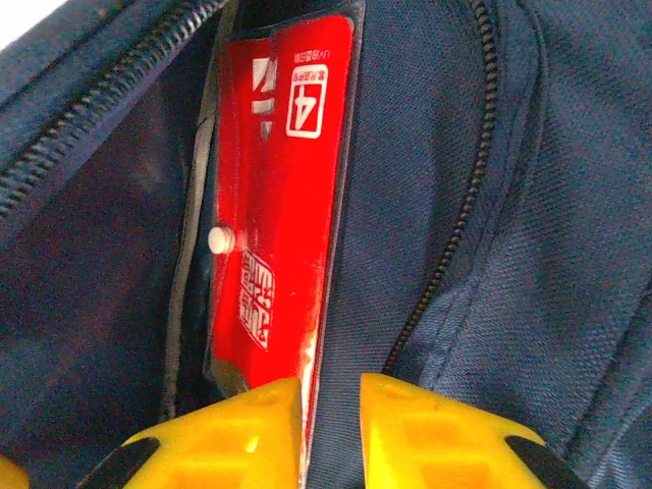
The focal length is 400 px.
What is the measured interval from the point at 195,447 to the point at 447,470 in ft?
0.129

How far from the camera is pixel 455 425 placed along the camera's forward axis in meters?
0.069

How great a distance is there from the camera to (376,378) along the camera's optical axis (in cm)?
8.7

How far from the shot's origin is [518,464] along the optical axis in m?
0.056

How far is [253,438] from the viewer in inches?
2.55

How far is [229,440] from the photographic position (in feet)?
0.211

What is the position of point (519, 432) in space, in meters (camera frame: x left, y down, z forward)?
(-0.031, 0.031, 0.065)

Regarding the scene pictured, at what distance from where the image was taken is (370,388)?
8.4 cm

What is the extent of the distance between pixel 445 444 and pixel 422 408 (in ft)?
0.037

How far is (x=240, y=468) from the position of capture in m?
0.057

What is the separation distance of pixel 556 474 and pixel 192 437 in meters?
0.055

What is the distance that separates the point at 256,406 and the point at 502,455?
1.69 inches

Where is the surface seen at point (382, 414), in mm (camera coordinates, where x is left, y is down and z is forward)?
(-10, 31, 72)

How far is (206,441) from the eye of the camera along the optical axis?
0.215 feet
